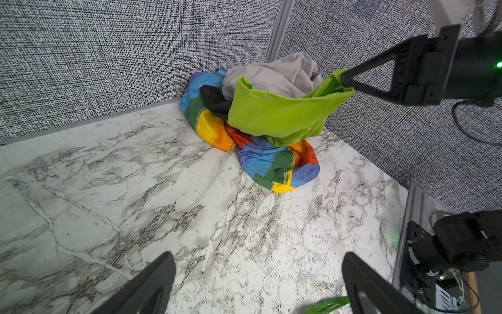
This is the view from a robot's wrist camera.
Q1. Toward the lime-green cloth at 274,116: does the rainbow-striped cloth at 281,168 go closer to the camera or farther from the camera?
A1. Closer.

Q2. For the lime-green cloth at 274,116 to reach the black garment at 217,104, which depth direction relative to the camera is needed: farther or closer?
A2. Farther.

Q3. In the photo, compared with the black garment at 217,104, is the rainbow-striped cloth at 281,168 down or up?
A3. Down.

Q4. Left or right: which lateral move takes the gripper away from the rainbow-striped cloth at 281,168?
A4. Left.

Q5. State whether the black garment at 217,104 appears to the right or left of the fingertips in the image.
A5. Left.

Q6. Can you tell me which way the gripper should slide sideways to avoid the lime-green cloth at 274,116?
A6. Left.

